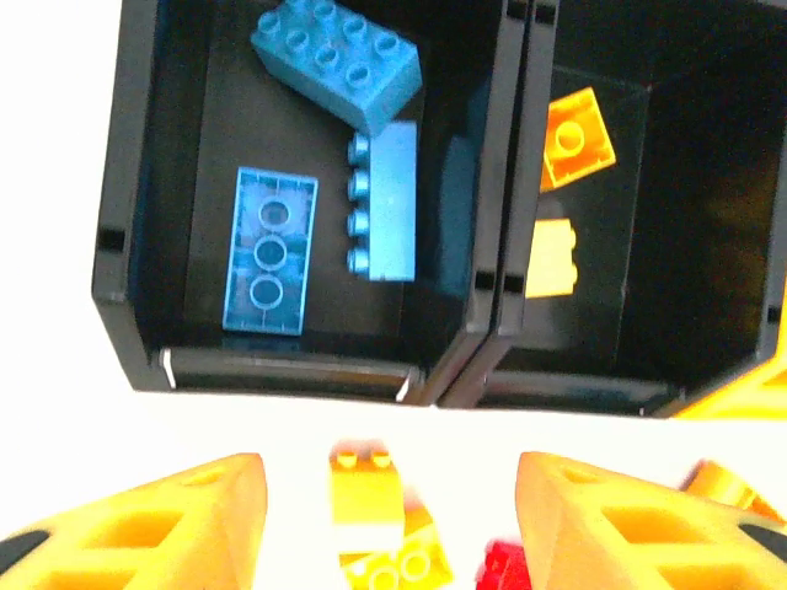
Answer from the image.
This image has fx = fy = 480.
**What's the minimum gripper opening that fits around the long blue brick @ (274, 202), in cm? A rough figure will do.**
3 centimeters

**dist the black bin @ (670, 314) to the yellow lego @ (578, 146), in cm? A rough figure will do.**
9 centimeters

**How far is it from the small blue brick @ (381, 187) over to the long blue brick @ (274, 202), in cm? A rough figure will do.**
4 centimeters

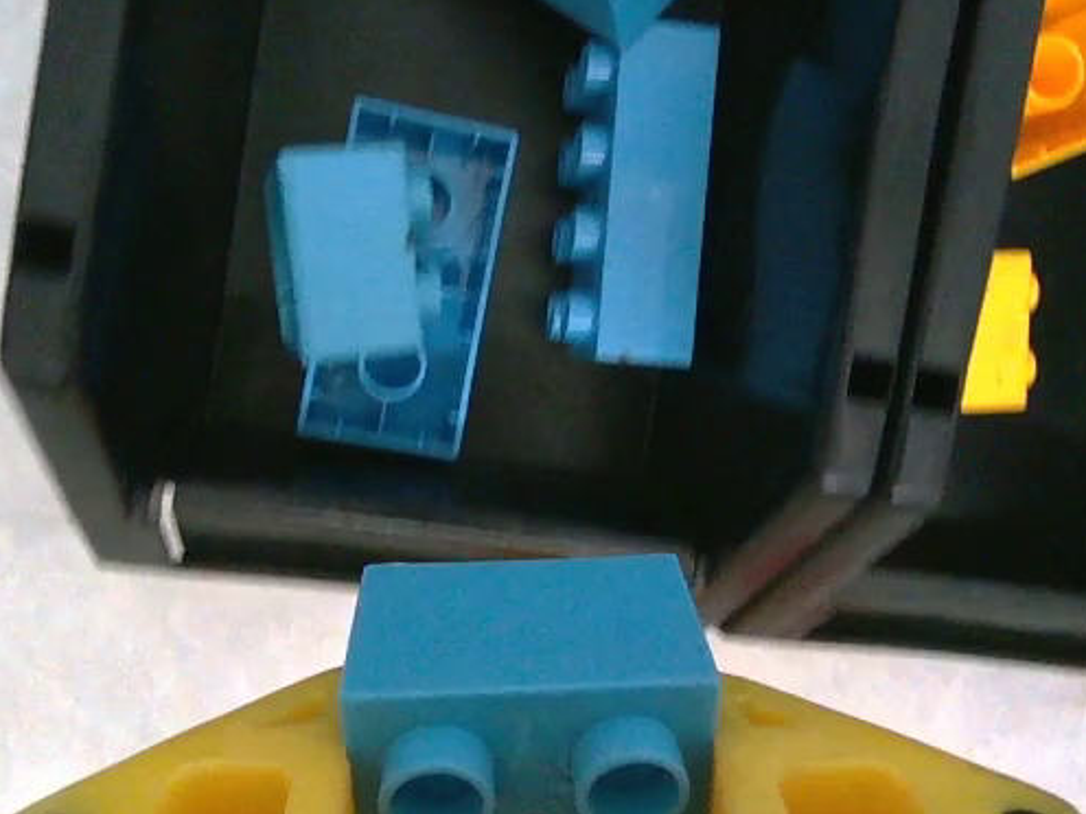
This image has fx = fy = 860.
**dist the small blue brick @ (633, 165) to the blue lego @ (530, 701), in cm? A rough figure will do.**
12 centimeters

